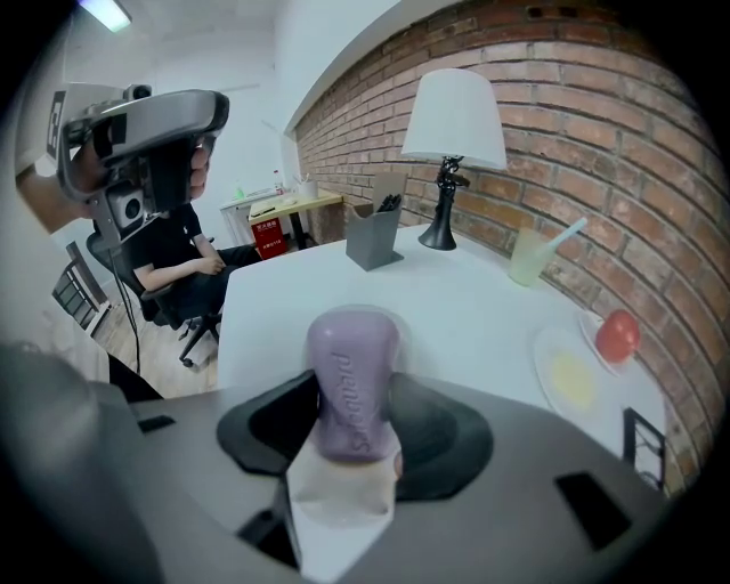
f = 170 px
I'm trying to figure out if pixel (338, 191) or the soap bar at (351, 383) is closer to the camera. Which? soap bar at (351, 383)
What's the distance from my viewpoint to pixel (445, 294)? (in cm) 25.5
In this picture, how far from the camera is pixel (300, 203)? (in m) 0.995
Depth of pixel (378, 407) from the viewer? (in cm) 9.6
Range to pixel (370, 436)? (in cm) 9.4
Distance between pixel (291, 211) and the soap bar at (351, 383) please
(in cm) 109.6
